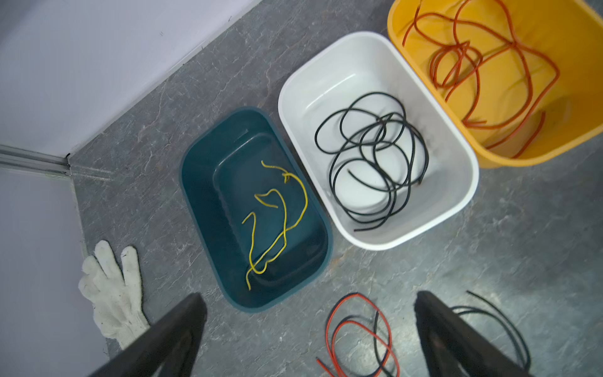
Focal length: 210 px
How far must I translate sideways so my jaws align with the teal bin at pixel 225,176?
1. right 13.6 cm
2. left 13.6 cm

2. left 13.6 cm

How far must I translate sideways so my jaws align with the yellow bin at pixel 553,25?
1. left 28.9 cm
2. right 28.9 cm

2. right 28.9 cm

